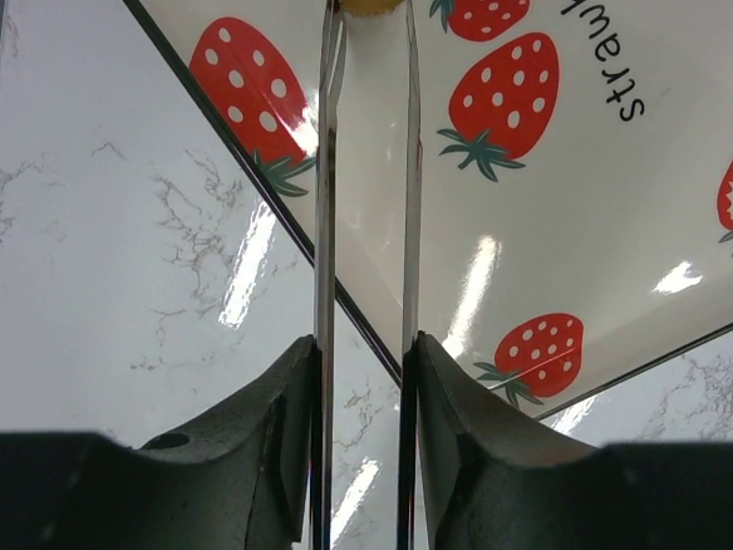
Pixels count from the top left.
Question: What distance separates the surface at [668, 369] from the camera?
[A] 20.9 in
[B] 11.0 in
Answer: [B] 11.0 in

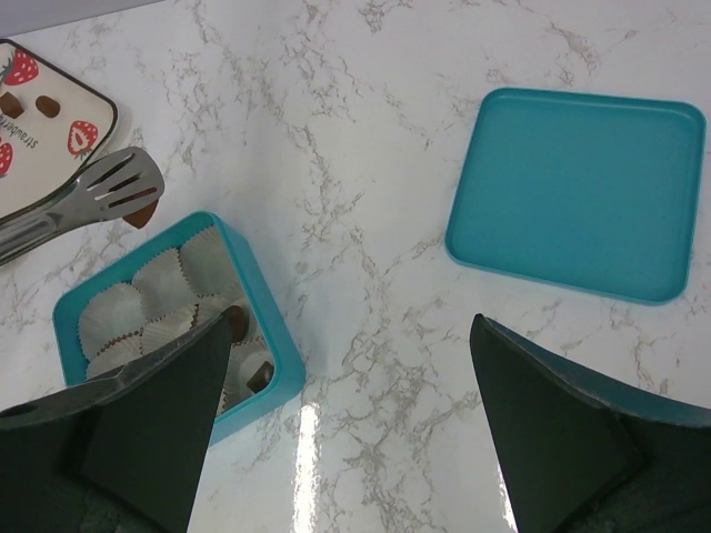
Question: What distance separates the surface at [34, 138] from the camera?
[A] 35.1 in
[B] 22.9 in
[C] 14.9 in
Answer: [B] 22.9 in

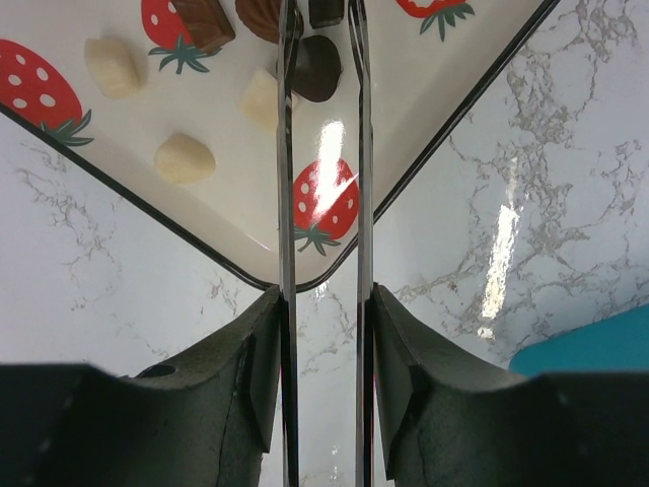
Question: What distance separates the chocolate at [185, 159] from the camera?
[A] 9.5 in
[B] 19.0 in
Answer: [A] 9.5 in

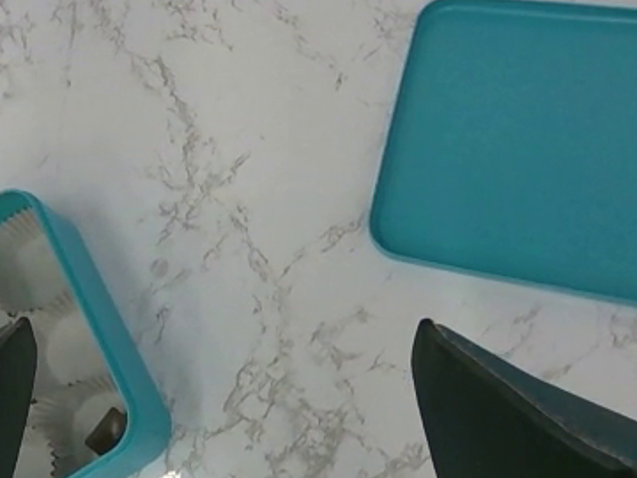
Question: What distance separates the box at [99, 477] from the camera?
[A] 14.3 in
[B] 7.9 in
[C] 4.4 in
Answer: [A] 14.3 in

